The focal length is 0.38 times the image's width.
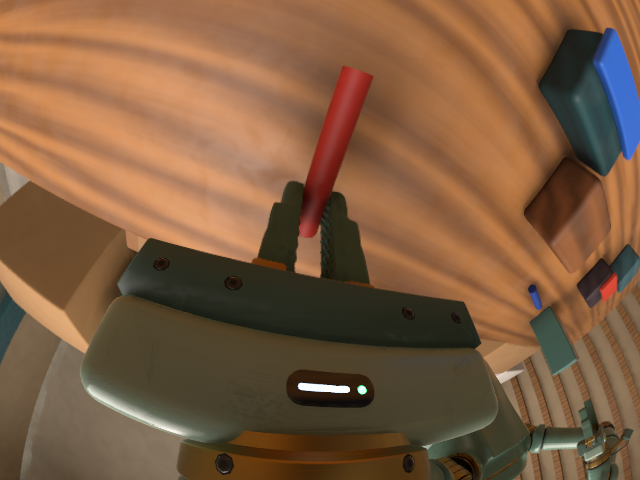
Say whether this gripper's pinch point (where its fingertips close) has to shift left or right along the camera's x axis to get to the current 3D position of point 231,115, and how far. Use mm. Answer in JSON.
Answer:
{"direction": "left", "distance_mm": 60}

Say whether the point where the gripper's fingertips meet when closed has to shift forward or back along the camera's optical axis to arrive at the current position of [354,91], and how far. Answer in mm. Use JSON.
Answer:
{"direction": "back", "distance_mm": 54}

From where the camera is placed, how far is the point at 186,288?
0.052 metres

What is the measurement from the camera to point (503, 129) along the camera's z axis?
0.493ft

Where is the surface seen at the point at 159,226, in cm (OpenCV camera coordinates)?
(-16.6, -1.4, 21.4)

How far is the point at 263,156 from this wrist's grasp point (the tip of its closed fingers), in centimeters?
5.9

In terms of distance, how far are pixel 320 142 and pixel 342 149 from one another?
0.012 m

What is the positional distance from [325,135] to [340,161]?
0.053ft

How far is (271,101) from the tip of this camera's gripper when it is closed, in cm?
7.7

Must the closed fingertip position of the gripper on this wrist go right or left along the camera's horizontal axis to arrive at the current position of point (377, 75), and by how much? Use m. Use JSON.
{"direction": "right", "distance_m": 0.043}

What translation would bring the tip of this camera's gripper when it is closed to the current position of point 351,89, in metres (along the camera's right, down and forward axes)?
(0.019, -0.044, -0.054)

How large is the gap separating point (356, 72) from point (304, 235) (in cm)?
9.7

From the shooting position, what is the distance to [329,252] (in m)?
0.109

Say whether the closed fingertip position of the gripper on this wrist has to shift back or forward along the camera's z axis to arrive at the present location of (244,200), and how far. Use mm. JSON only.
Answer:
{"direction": "forward", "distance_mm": 48}

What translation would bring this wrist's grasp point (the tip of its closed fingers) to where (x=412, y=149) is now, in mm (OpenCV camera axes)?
(76, -45, 19)

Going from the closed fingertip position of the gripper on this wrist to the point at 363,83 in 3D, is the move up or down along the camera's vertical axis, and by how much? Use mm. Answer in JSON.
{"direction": "up", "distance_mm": 47}

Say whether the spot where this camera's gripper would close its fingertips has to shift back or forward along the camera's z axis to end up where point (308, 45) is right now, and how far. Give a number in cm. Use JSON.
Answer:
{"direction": "back", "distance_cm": 2.8}

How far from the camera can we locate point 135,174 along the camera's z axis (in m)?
0.176

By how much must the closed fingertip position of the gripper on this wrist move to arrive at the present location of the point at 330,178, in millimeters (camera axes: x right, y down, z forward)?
(10, -8, -24)

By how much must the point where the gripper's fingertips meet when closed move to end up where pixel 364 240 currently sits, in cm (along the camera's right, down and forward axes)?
(4.6, 2.5, 7.6)
